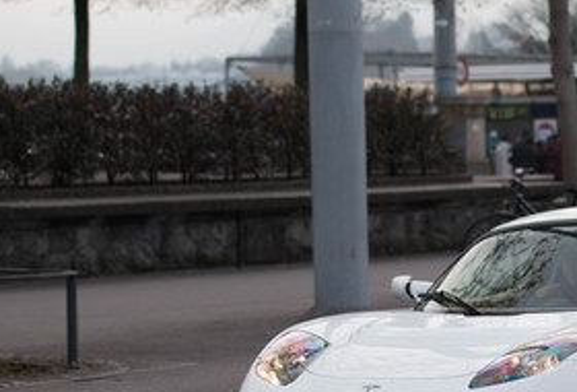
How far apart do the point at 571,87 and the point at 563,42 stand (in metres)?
0.51

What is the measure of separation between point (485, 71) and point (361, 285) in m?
43.5

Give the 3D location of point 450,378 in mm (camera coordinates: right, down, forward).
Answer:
(649, 733, 6937)

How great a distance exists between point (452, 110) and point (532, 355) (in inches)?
798

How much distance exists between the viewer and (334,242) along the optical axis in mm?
14049

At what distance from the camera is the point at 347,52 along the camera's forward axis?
14.1 meters

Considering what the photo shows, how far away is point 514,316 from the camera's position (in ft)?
25.2

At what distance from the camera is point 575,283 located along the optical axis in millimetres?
7884

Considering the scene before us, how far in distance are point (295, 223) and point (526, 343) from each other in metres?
13.5

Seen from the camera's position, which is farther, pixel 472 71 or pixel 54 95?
pixel 472 71

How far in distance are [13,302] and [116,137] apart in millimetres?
4544

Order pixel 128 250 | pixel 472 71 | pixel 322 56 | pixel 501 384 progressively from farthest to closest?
pixel 472 71 → pixel 128 250 → pixel 322 56 → pixel 501 384

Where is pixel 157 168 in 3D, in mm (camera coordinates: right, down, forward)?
(-1558, -330, 20962)

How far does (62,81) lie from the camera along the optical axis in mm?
20152

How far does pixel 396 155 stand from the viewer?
2387cm

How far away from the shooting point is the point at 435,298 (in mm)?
8278

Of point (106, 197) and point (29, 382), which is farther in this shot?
point (106, 197)

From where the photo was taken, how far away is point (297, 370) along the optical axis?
7.47 meters

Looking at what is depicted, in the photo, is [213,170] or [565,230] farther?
[213,170]

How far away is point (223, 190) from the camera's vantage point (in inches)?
843

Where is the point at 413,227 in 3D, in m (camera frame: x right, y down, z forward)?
(1.59, 0.41, 22.07)

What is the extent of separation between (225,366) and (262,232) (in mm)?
8302

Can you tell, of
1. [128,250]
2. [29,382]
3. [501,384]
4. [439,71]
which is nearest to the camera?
[501,384]
